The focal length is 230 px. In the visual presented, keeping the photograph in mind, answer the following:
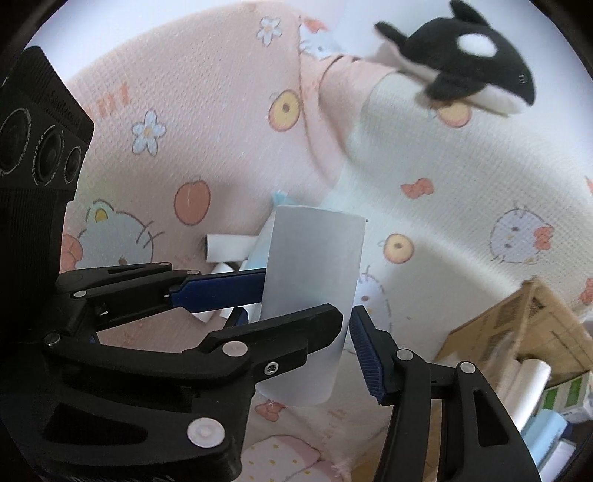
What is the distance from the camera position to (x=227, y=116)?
0.29m

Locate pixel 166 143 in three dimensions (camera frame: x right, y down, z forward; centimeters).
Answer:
(-17.6, -14.3, 24.8)

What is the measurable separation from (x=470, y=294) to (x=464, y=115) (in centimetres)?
27.8

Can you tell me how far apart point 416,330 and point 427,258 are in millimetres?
129

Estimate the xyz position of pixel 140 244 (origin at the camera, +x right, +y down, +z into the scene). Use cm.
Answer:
(-22.9, -0.7, 27.8)

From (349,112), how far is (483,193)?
22.5 centimetres

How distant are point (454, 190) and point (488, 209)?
6.3 centimetres

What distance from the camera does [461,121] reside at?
0.653 feet

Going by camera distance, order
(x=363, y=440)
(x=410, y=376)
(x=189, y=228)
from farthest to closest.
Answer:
1. (x=189, y=228)
2. (x=363, y=440)
3. (x=410, y=376)

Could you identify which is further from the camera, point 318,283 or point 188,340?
point 188,340

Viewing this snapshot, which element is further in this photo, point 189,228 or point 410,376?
point 189,228

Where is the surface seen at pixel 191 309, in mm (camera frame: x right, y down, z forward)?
(-55, 31, 108)

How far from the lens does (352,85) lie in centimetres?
26.5

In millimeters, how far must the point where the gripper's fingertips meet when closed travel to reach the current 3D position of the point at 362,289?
250

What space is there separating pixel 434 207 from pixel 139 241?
0.45m

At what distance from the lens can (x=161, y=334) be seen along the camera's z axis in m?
0.37

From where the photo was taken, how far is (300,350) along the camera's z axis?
7.9 centimetres

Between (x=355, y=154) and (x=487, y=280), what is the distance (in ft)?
1.03

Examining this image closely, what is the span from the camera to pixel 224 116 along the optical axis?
284 mm

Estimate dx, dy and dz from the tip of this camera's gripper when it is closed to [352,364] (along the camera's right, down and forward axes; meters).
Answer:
(0.081, 0.133, 0.171)

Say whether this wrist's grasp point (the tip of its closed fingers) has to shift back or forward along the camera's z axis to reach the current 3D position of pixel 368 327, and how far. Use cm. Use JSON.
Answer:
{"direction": "back", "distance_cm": 3.3}

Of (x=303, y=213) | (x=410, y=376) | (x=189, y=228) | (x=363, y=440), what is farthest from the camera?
(x=189, y=228)

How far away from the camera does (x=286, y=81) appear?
296 mm

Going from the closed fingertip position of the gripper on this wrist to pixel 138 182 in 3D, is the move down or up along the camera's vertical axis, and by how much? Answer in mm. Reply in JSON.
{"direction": "up", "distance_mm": 127}

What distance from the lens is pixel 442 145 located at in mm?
231

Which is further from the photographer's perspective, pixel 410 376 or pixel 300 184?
pixel 300 184

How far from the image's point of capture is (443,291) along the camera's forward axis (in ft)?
1.03
